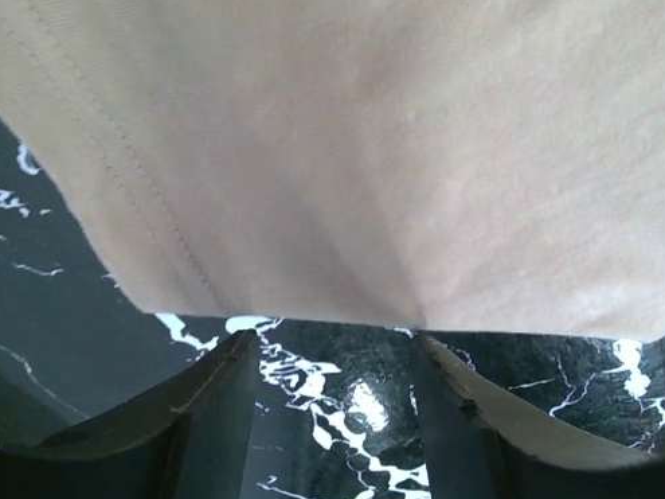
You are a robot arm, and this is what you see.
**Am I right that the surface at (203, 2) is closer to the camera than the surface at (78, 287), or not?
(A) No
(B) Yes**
(B)

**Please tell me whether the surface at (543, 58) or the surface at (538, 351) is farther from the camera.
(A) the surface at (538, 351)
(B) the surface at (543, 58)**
(A)

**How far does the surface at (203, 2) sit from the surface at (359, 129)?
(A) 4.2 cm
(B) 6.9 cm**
(A)

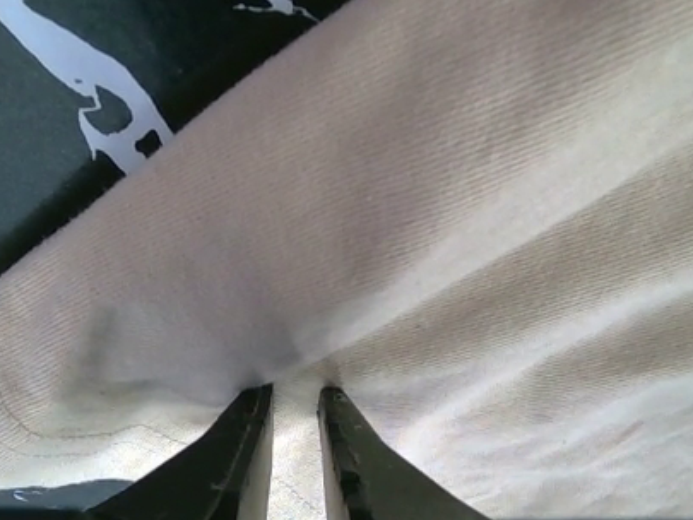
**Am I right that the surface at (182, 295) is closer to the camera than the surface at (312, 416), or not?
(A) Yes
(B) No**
(A)

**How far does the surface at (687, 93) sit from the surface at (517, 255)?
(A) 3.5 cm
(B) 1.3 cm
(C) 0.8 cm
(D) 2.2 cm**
(A)

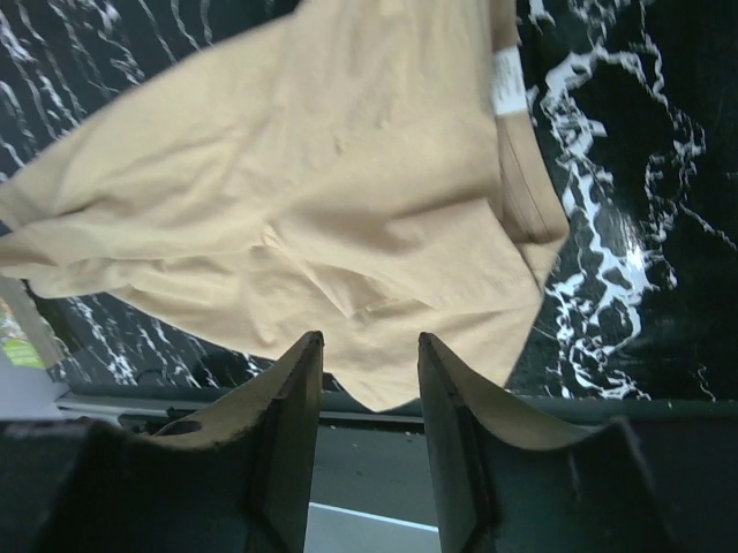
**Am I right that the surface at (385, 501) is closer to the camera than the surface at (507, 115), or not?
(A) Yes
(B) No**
(B)

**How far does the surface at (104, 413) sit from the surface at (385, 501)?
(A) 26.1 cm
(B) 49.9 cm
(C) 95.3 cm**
(B)

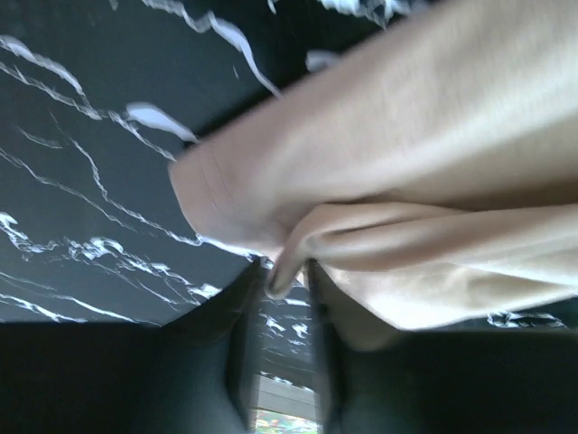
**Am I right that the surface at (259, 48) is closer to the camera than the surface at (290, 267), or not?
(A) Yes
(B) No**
(A)

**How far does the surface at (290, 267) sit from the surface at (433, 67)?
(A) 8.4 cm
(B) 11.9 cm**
(A)

